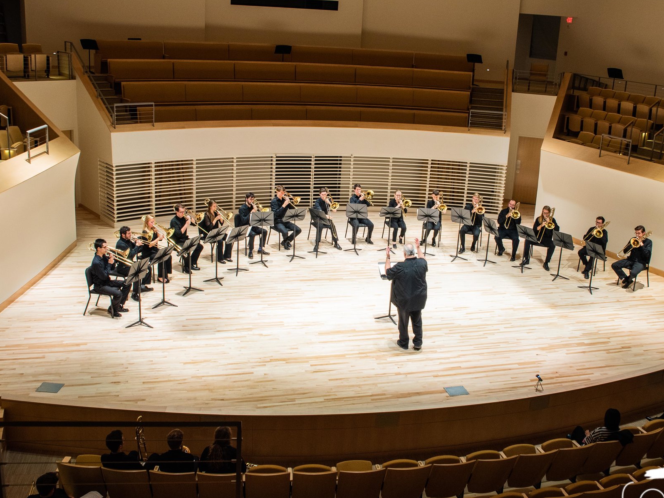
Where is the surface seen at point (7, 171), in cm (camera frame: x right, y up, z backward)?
(-396, 95, -844)

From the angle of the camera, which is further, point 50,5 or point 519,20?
point 519,20

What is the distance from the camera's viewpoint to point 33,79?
11.2m

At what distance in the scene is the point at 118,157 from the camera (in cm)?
1142

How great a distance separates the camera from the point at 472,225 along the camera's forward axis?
36.2ft

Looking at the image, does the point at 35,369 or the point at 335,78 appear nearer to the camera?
the point at 35,369

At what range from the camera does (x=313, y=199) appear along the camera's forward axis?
43.2 ft

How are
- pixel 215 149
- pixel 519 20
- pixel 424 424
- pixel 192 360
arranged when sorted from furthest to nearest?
1. pixel 519 20
2. pixel 215 149
3. pixel 192 360
4. pixel 424 424

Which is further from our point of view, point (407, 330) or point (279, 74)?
point (279, 74)

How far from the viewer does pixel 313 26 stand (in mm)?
14492

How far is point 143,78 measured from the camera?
41.5 ft

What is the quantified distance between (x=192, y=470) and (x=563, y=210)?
892 centimetres

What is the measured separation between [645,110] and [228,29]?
27.4ft

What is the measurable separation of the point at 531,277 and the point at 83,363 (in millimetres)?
6499

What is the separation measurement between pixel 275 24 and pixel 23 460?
10.5 meters

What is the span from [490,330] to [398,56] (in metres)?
7.68

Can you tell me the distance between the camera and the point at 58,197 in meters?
9.91

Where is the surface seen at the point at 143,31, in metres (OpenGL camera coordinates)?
(-3.79, 4.38, -13.64)

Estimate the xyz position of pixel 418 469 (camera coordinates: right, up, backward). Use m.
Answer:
(0.67, -1.69, -5.31)

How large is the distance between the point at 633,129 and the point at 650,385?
5579 millimetres

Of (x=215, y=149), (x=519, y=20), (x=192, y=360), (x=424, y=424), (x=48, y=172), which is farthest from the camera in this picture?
(x=519, y=20)

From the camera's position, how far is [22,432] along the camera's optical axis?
20.7 ft

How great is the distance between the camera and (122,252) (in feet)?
28.2
